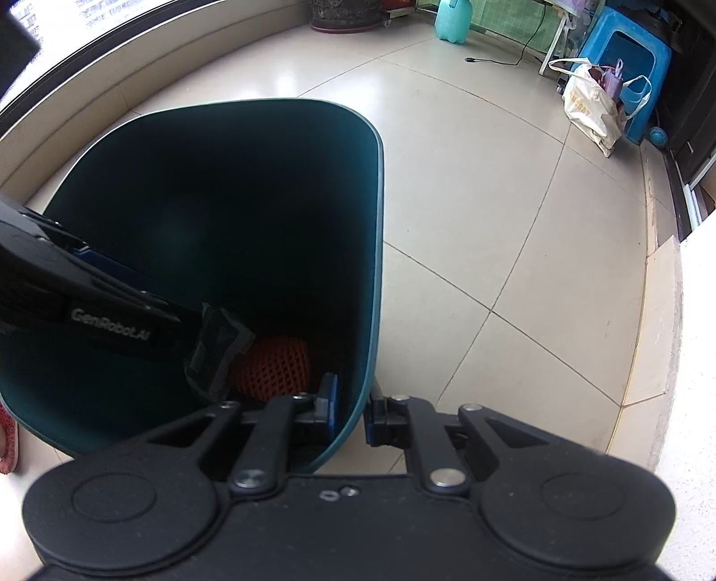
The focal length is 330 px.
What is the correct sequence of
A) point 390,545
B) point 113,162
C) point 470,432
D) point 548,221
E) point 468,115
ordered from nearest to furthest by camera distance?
point 390,545, point 470,432, point 113,162, point 548,221, point 468,115

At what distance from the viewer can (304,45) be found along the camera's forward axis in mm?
851

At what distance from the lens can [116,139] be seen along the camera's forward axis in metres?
0.16

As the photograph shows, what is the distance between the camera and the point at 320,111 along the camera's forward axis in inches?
6.83

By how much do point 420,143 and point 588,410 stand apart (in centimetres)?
59.4

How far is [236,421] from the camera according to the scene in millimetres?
85

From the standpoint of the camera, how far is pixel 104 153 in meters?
0.16

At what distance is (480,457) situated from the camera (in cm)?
7.3

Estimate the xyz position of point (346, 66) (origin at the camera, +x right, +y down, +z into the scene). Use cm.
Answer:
(-5.2, -70.0, 77.6)

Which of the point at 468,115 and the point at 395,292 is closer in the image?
the point at 395,292

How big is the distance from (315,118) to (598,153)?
0.94 m

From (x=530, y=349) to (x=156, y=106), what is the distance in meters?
1.08

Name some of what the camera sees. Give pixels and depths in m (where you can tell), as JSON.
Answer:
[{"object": "blue stool", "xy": [627, 58]}, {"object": "green jug", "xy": [454, 19]}, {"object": "white shopping bag", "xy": [590, 107], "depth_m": 0.662}, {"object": "red slipper", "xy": [6, 442]}]

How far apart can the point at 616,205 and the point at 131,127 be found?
0.92 meters

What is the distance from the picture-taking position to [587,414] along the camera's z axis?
41.2cm

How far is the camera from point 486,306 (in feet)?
1.57

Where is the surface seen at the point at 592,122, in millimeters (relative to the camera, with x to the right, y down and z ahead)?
(669, -544, 690)

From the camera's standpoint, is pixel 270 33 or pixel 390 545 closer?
pixel 390 545
